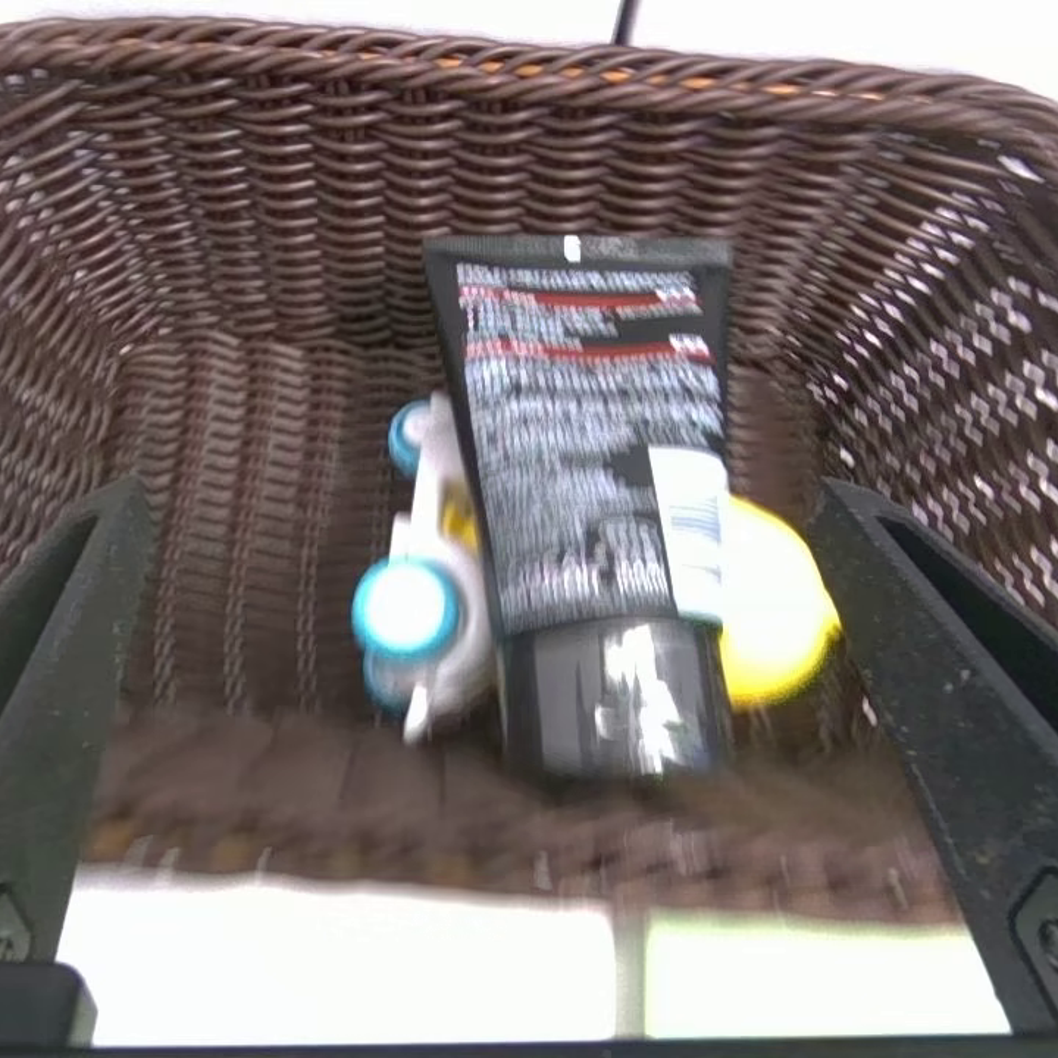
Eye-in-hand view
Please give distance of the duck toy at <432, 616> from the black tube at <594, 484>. approximately 0.048 m
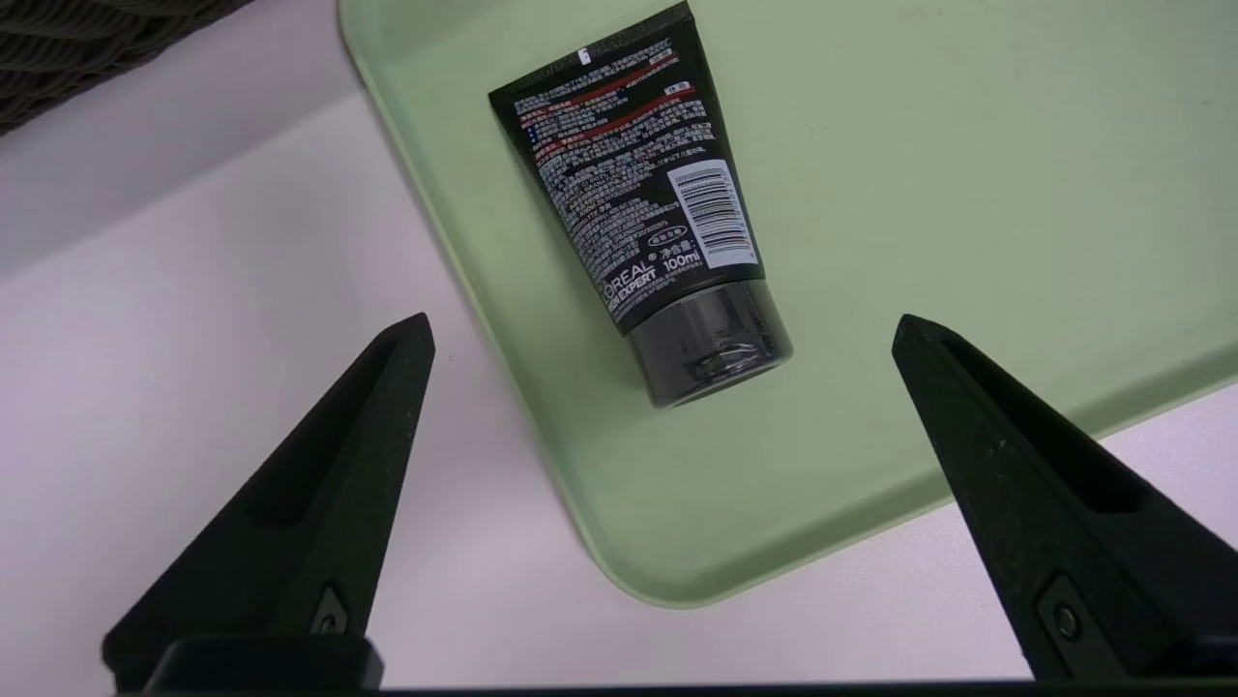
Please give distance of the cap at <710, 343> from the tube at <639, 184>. approximately 0.055 m
